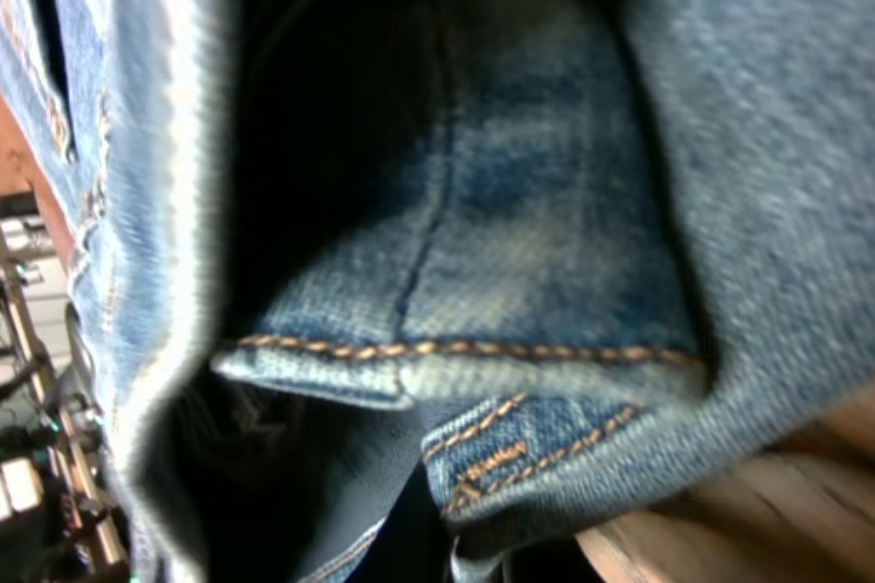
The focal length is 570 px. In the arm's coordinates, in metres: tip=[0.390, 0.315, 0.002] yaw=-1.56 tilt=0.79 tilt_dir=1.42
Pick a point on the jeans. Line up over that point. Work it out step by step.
Jeans: at (524, 221)
Going straight down, the gripper lands at: (510, 461)
Error right in the picture ≈ 0.018 m
Error up in the picture ≈ 0.049 m
Picture right, in the arm's axes = (cos(yaw), sin(yaw)) = (cos(-1.56), sin(-1.56)) = (0.011, -1.000)
Picture up, in the arm's axes = (-sin(yaw), cos(yaw)) = (1.000, 0.011)
Move = error right × picture right + error up × picture up = 0.018 × (0.011, -1.000) + 0.049 × (1.000, 0.011) = (0.049, -0.017) m
New position = tip + move = (0.390, 0.315) + (0.049, -0.017) = (0.439, 0.298) m
Distance to move = √(0.049² + (-0.017)²) = 0.052 m
Lined up before the move (within 0.02 m)? 0.052 ≥ 0.02, so no
